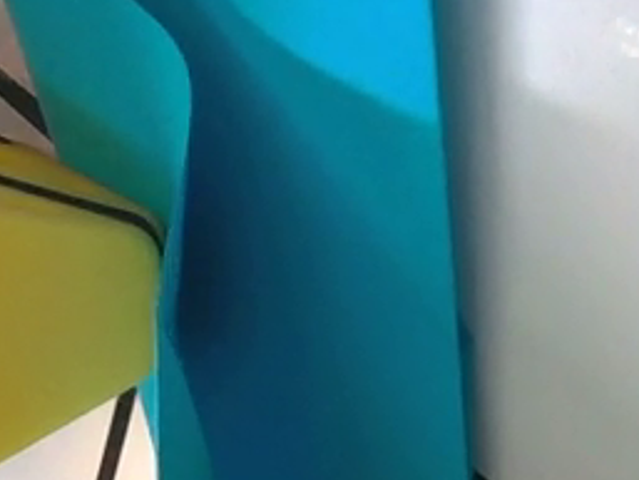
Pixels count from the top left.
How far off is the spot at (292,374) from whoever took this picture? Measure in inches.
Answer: 4 in
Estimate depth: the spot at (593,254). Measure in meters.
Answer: 0.08 m
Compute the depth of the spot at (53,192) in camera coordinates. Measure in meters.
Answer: 0.10 m
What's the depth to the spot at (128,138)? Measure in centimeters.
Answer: 11 cm
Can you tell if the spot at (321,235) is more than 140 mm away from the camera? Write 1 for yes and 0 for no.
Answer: 0
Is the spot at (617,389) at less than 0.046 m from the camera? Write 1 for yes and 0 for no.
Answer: 0
